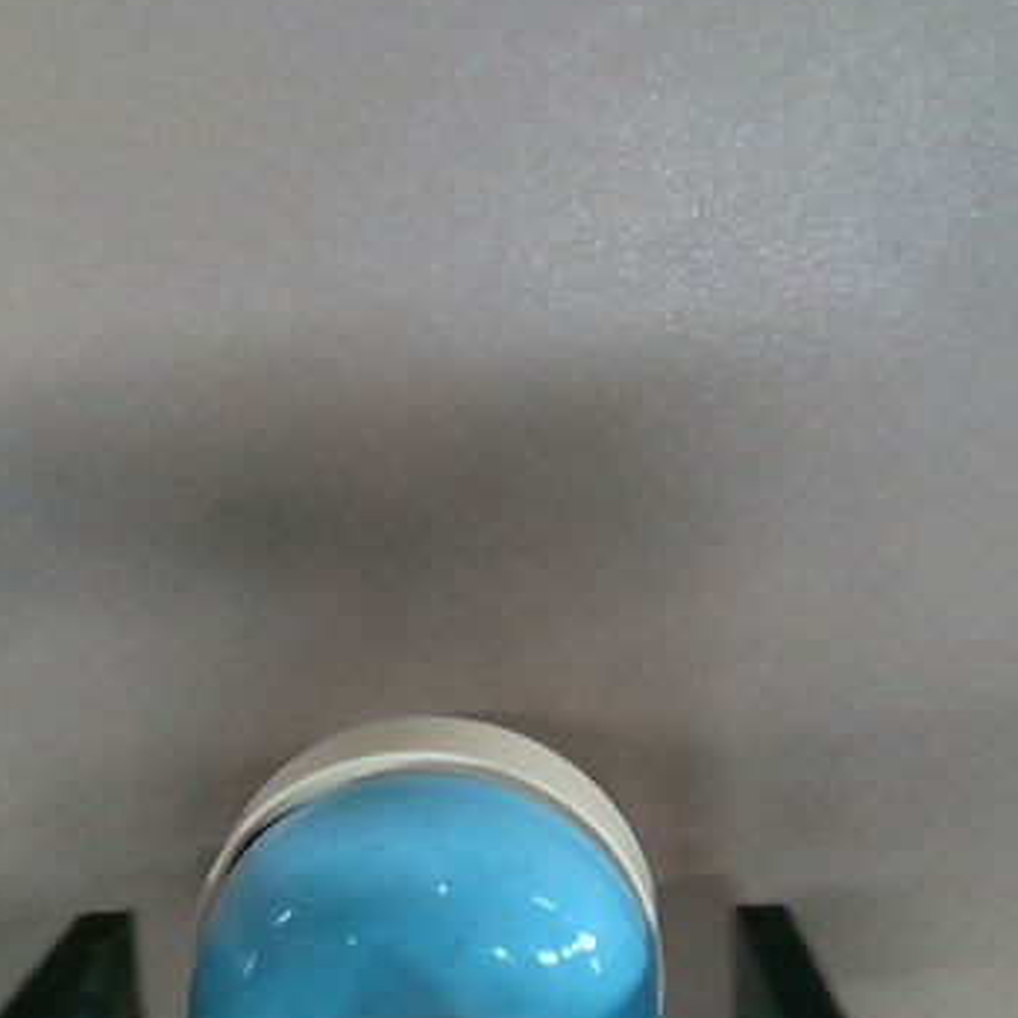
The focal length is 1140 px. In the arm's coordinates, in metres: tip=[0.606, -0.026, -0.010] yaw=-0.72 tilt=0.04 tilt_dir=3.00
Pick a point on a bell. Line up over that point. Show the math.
Bell: pixel (429, 972)
Going straight down, the gripper lands at: (433, 940)
Gap right in the image ≈ 0.004 m
Gap up in the image ≈ 0.017 m, ignoring height (the point only appears below the landing spot because of the viewpoint)
Image right, in the arm's axes = (cos(yaw), sin(yaw)) = (cos(-0.72), sin(-0.72)) = (0.752, -0.659)
Image up, in the arm's axes = (-sin(yaw), cos(yaw)) = (0.659, 0.752)
Move = gap right * image right + gap up * image up = 0.004 * (0.752, -0.659) + 0.017 * (0.659, 0.752) = (0.014, 0.010) m
Target = tip + move = (0.606, -0.026) + (0.014, 0.010) = (0.620, -0.016) m
Distance to move = sqrt(0.014^2 + 0.010^2) = 0.017 m
Lined up to begin with (within 0.02 m)? 0.017 < 0.02, so yes
